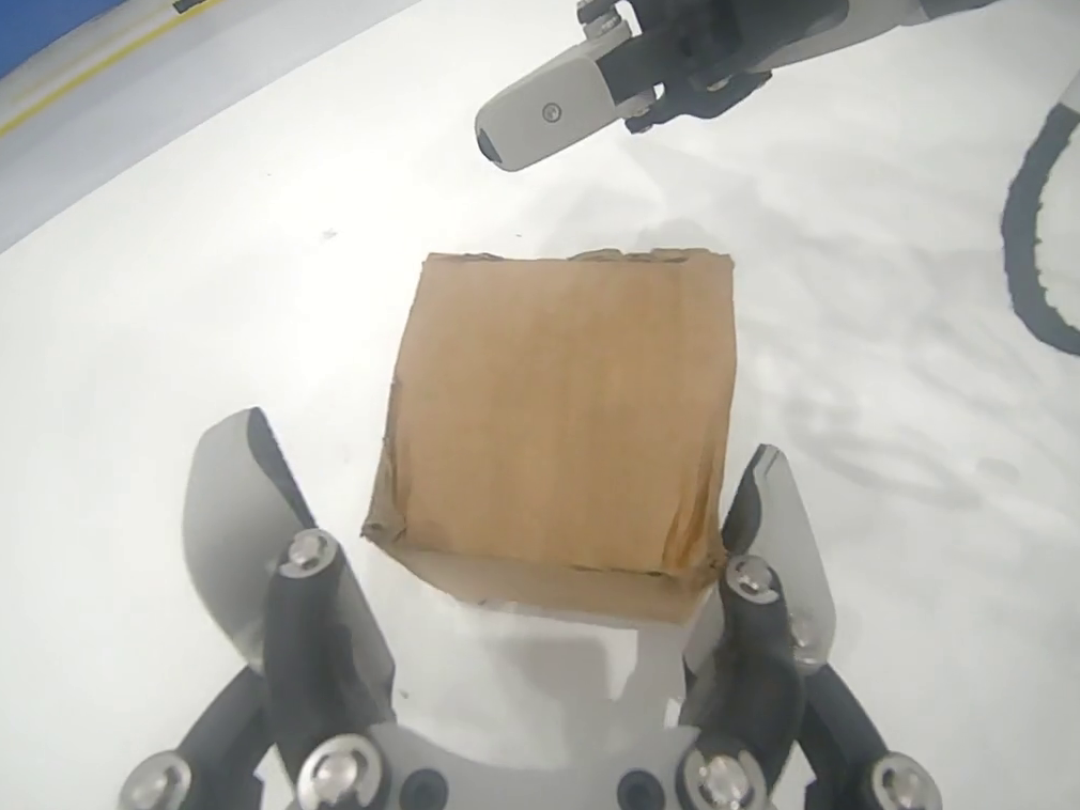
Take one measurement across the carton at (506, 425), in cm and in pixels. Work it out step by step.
True size ~ 7.5 cm
Edges: (386, 418), (726, 440)
Size in the image = sqrt((726 - 386)**2 + (440 - 418)**2) = 341 px
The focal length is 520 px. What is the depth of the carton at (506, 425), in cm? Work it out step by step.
Depth = focal length * true size / size in the image = 520 * 7.5 / 341 = 11.4 cm
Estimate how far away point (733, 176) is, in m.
0.253
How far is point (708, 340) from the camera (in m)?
0.112
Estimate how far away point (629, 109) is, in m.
0.139
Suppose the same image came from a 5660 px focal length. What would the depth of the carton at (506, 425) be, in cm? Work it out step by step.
Depth = focal length * true size / size in the image = 5660 * 7.5 / 341 = 124.5 cm
